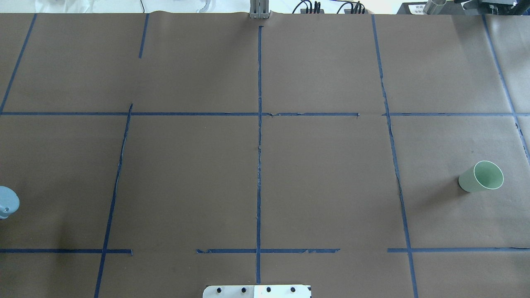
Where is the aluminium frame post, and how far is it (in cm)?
(258, 9), 98.9 cm
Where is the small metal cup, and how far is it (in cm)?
(432, 7), 107.6 cm
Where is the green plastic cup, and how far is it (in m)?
(484, 175), 0.797 m
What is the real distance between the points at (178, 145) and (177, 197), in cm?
15.5
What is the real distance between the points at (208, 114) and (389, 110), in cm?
56.3
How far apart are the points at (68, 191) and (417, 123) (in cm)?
103.3
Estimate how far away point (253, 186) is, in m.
0.816
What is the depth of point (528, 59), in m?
0.978
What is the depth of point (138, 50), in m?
0.980
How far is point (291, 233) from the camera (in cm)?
77.1
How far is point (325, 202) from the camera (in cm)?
79.9
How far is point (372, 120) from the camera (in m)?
0.893
